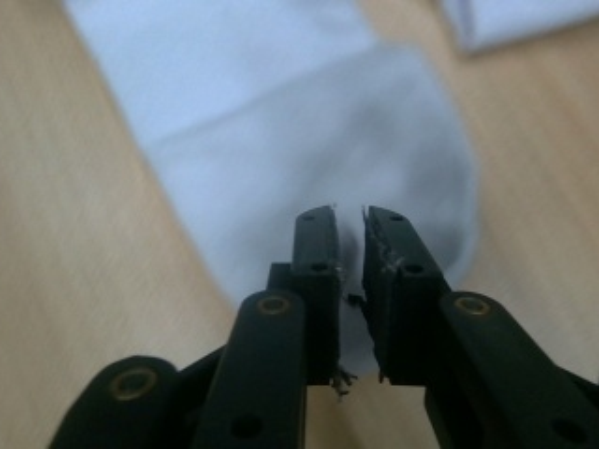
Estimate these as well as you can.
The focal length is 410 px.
1. how far is it the point at (504, 304) to the point at (437, 146)
Measure in cm.
5.3 centimetres
2. What's the distance to the point at (214, 199) from the camera position, in cm?
12.2 centimetres
3. Camera-to-point at (300, 70) range, in cm?
12.7 centimetres
4. If you measured straight from the point at (212, 219) to the point at (214, 199) with a ruler, what would you get, in cm?
0.6 centimetres
